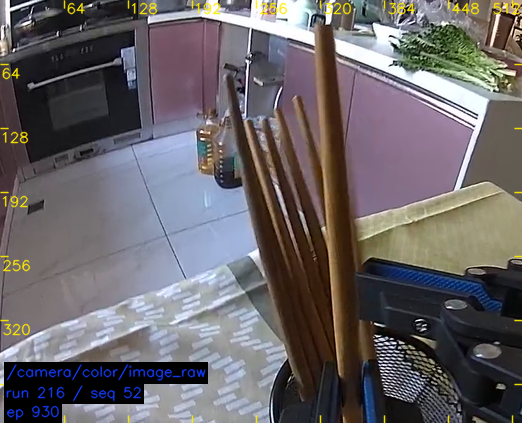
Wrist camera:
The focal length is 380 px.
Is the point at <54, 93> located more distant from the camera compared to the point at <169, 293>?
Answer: yep
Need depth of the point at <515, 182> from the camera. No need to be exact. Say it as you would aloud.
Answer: eighty-one centimetres
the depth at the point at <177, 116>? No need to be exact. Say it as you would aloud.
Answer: two hundred thirty-five centimetres
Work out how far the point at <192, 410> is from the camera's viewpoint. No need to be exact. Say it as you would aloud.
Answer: twenty-three centimetres
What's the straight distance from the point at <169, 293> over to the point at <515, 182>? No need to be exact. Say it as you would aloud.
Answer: eighty-nine centimetres
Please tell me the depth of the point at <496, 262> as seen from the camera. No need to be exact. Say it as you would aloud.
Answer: thirty-four centimetres
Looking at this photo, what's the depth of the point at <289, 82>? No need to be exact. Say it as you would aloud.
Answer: one hundred thirty-four centimetres
